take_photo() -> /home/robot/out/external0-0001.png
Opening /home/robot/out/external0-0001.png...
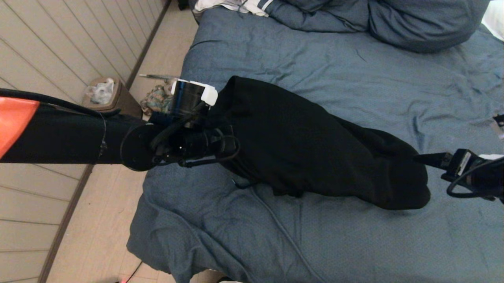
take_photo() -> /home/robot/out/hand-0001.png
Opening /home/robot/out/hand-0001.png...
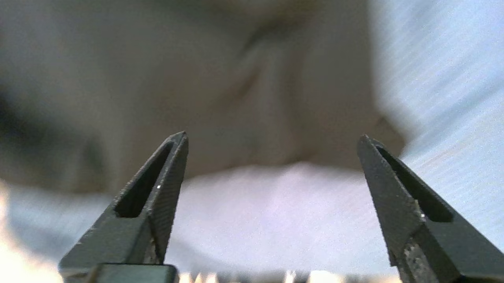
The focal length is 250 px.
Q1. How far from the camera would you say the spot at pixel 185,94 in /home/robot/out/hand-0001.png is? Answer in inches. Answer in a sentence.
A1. That's 8.9 in.

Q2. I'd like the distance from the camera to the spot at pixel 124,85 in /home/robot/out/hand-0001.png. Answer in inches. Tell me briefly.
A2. About 8.9 in.

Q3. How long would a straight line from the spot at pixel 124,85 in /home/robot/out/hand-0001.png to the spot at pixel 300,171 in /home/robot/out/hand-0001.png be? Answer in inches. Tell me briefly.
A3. Around 6.9 in.

